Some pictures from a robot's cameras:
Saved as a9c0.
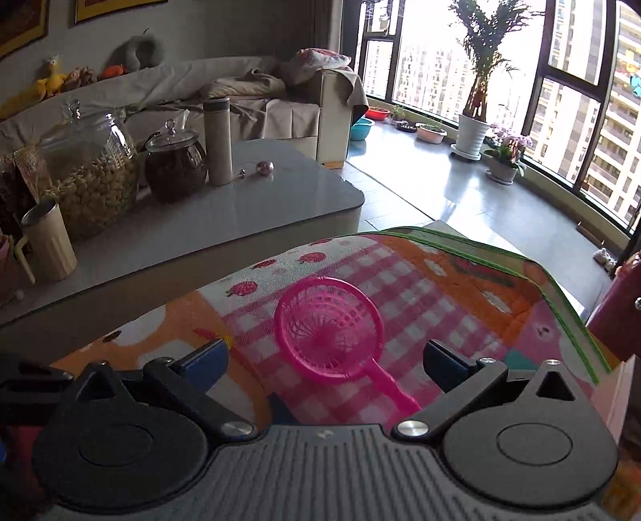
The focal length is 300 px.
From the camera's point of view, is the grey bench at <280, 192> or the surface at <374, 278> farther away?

the grey bench at <280, 192>

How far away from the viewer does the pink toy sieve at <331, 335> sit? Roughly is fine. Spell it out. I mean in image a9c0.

twenty-three centimetres

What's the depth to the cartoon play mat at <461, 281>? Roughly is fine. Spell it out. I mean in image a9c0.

thirty-one centimetres

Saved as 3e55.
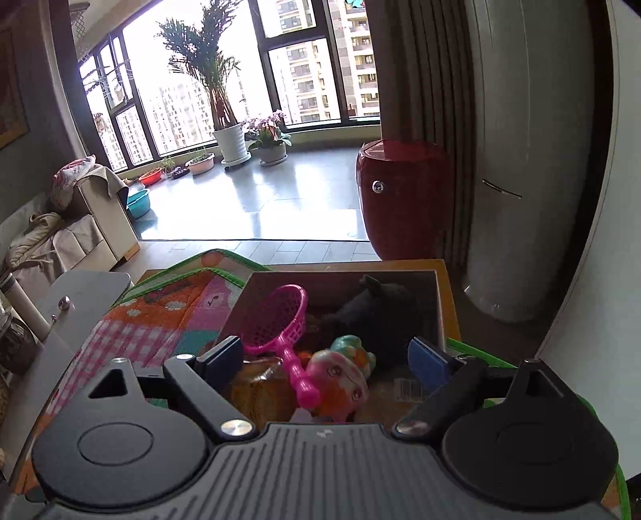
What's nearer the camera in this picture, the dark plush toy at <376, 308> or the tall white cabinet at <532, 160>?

the dark plush toy

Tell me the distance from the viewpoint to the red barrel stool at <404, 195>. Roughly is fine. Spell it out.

seventy centimetres

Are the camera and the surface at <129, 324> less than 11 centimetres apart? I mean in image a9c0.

no

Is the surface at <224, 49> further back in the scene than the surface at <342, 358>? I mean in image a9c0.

yes

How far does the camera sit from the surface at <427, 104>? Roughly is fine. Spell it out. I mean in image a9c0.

three hundred two centimetres

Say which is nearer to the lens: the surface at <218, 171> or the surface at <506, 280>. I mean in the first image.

the surface at <506, 280>

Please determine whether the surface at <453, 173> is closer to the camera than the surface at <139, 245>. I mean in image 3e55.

yes

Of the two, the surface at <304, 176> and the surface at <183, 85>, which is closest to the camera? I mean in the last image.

the surface at <304, 176>

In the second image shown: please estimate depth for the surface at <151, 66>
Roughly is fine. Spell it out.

two hundred fifty-one centimetres

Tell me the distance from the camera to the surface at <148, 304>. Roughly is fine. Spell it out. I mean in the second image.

forty-one centimetres

